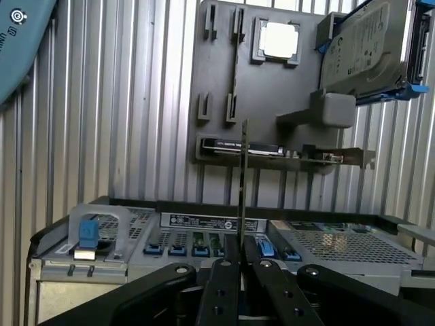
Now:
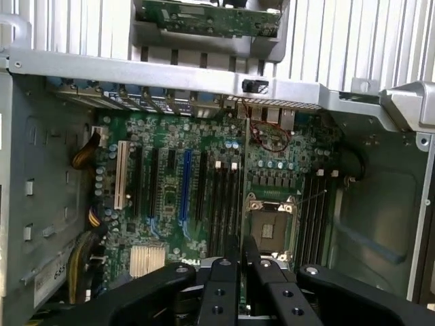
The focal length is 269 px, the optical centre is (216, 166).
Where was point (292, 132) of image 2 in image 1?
hidden
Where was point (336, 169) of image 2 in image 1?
hidden
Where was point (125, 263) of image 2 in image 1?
out of view
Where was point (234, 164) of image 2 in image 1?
hidden
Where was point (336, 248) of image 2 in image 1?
out of view
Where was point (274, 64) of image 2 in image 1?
[322, 176]
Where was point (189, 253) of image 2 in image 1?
out of view
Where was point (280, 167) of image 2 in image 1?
hidden
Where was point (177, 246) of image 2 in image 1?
out of view
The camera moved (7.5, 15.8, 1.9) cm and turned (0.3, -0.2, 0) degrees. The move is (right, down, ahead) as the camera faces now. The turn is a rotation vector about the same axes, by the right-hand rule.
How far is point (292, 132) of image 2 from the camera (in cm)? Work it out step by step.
Match in image 1: hidden, so can't triangulate
Depth by eye: about 34.6 cm
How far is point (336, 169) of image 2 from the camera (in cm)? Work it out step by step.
Match in image 1: hidden, so can't triangulate
Depth by eye: about 36.5 cm
